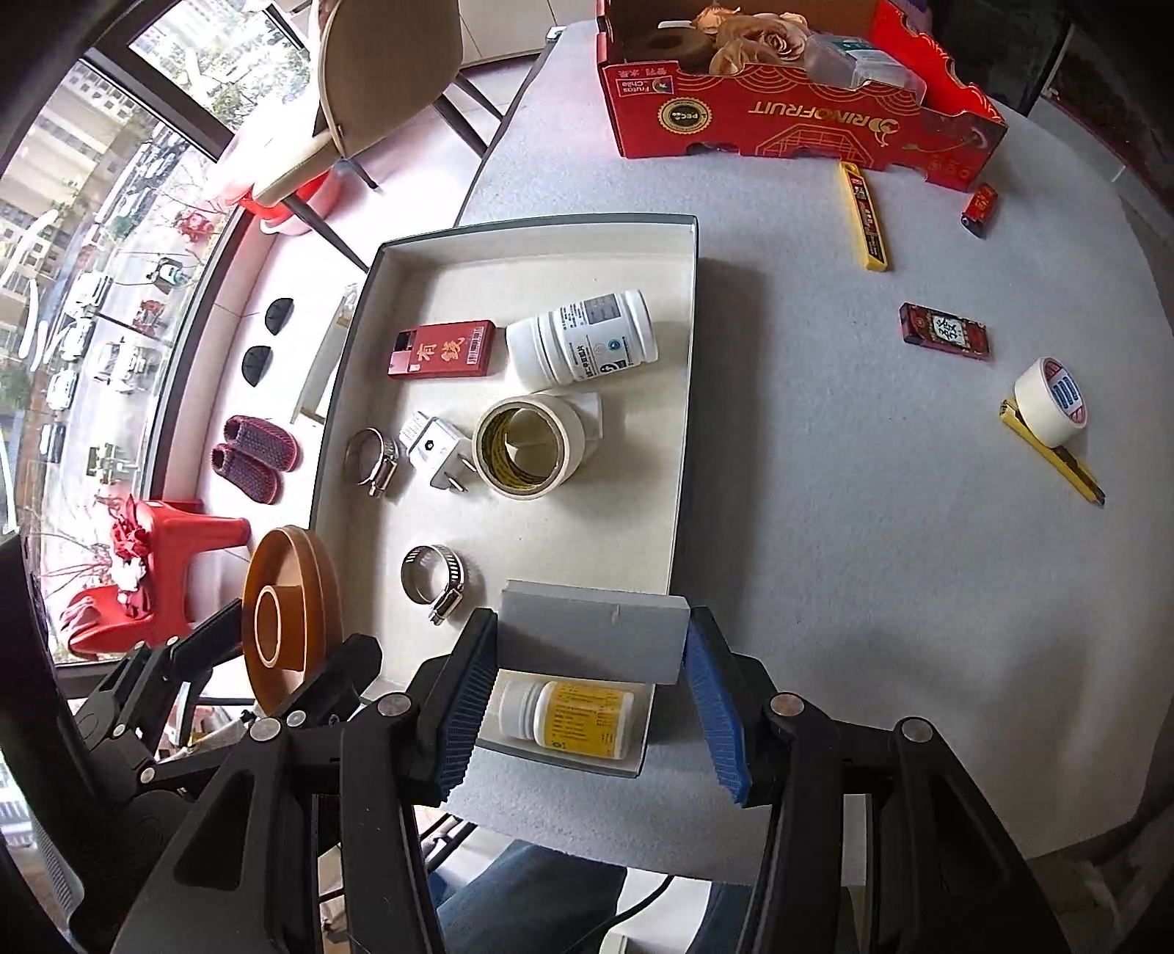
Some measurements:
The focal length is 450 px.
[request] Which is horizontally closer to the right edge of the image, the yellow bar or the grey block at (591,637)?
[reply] The yellow bar.
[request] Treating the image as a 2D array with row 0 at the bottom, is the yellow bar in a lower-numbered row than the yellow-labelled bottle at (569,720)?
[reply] No.
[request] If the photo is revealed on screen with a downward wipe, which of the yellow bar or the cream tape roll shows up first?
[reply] The yellow bar.
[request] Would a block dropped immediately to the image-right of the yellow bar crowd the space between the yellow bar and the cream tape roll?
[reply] No.
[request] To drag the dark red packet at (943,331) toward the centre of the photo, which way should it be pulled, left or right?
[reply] Left.
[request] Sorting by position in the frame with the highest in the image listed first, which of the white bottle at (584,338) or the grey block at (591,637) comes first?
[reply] The white bottle.
